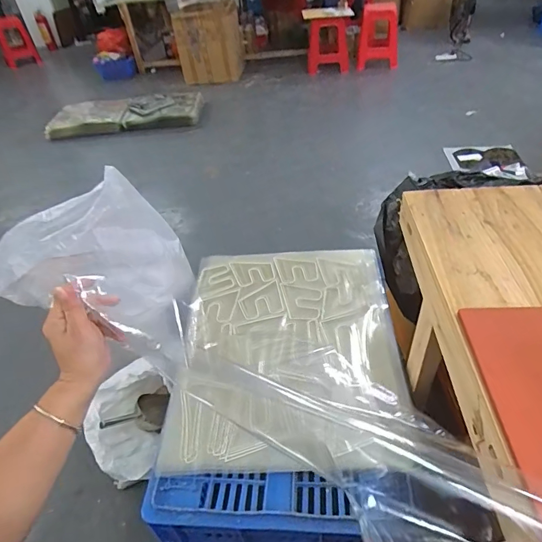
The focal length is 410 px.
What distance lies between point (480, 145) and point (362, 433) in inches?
83.32

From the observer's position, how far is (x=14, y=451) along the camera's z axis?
16.87 inches

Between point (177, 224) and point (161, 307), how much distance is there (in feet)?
4.023

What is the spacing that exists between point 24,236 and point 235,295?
21.82 inches

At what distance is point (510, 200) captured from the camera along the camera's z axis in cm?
75.8

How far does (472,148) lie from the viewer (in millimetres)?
2249

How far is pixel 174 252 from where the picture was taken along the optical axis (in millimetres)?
1211

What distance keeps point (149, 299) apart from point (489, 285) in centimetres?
79.1

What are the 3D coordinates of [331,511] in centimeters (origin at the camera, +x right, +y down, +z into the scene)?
(9.9, 39.2, 67.5)

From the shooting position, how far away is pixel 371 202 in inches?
79.23

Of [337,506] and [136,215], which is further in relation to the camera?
[136,215]

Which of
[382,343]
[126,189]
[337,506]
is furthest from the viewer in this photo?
[126,189]

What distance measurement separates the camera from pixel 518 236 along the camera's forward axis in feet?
2.276

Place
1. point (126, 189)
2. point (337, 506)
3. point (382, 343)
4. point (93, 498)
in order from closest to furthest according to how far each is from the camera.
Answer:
1. point (337, 506)
2. point (382, 343)
3. point (126, 189)
4. point (93, 498)

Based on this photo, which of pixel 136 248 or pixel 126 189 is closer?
pixel 126 189

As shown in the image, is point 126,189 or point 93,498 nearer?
point 126,189

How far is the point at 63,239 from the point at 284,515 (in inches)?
32.36

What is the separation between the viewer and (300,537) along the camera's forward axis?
28.74 inches

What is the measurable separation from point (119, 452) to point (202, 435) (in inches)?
15.67

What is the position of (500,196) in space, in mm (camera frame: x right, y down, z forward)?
(441, -142, 769)

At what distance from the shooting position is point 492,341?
52.2 centimetres

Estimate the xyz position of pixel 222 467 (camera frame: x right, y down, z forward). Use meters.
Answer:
(-0.084, 0.341, 0.723)

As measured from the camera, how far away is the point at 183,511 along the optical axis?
69.8 centimetres
